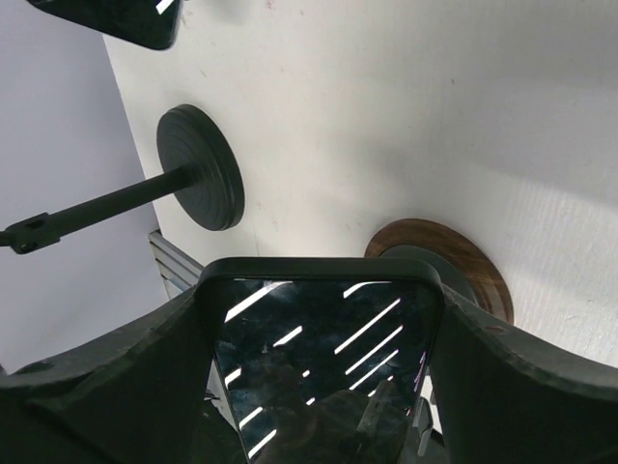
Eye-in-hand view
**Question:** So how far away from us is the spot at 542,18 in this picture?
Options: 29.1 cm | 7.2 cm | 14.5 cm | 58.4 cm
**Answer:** 14.5 cm

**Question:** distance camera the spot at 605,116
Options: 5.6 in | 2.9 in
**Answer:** 5.6 in

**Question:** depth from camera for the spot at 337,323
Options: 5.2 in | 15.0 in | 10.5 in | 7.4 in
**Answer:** 5.2 in

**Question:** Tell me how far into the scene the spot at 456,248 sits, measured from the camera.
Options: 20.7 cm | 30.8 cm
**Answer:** 20.7 cm

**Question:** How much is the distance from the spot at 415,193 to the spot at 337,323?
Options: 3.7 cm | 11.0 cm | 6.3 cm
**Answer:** 11.0 cm

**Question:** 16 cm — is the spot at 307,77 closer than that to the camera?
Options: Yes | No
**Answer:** No

